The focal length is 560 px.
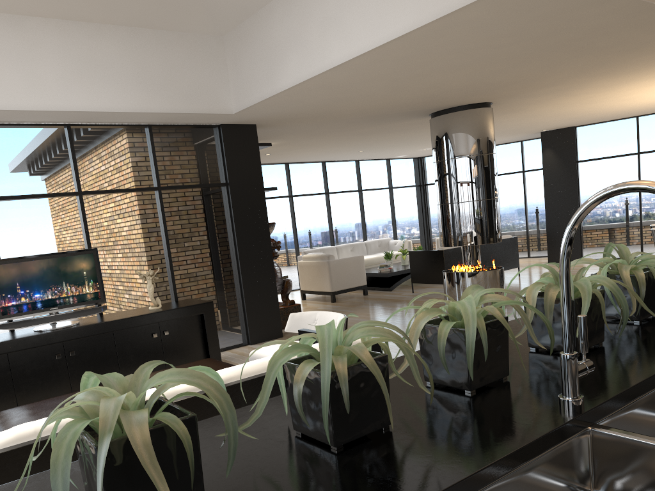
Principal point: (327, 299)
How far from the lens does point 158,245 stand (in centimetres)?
650

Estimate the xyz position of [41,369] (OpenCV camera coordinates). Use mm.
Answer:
(-2631, 646, 5190)

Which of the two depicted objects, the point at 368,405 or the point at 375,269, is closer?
the point at 368,405

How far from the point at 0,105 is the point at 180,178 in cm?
204

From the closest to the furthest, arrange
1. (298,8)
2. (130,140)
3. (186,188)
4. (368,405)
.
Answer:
(368,405) < (298,8) < (130,140) < (186,188)

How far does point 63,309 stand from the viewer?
5472 mm

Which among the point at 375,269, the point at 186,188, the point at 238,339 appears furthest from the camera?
the point at 375,269

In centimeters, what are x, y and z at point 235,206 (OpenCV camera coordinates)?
(-113, -115, 694)

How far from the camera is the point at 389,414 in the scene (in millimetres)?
959

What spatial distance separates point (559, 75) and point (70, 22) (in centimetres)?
501

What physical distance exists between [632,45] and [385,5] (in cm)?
261

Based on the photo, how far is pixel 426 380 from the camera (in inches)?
52.8

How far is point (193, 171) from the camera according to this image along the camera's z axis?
6.71m

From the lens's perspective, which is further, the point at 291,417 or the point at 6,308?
the point at 6,308

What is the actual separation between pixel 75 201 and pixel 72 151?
50 cm

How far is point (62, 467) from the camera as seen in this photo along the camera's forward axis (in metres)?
0.69

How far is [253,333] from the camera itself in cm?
718

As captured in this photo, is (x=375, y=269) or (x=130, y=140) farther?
(x=375, y=269)

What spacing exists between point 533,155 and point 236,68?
29.7ft

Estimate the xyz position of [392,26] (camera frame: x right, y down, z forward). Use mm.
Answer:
(481, -2024, 4183)

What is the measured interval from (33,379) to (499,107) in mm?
6746

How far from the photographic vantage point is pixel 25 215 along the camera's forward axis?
5.67 meters

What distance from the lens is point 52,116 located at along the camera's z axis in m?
5.39
